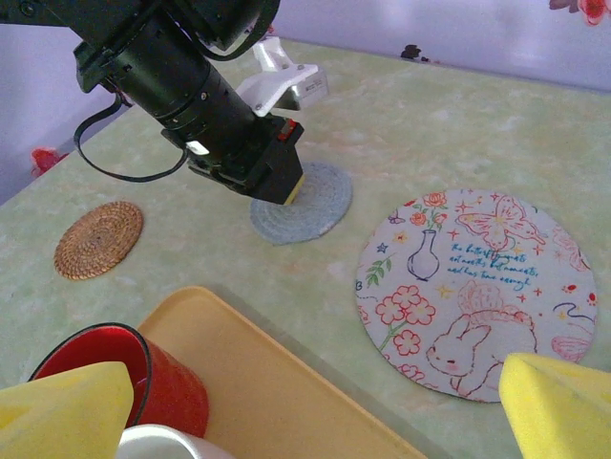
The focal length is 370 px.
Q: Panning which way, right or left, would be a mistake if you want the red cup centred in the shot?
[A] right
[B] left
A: [A]
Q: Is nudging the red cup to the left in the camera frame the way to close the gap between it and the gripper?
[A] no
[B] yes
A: [A]
